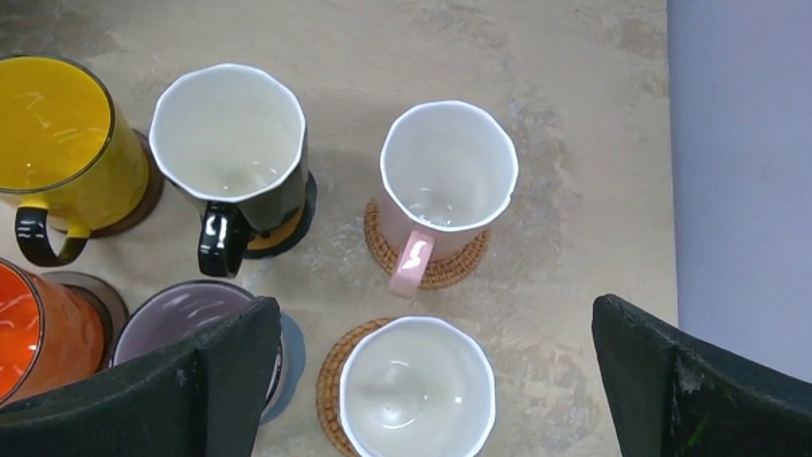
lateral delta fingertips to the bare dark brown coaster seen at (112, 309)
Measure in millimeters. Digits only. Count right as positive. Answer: -224
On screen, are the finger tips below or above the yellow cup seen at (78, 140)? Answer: below
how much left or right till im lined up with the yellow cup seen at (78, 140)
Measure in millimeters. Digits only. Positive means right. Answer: -255
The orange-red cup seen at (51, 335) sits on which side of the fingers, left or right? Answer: left
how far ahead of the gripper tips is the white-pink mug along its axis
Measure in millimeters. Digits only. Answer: 199
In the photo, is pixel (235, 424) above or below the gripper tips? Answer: below
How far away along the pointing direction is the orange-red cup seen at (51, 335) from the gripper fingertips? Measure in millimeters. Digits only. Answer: 56
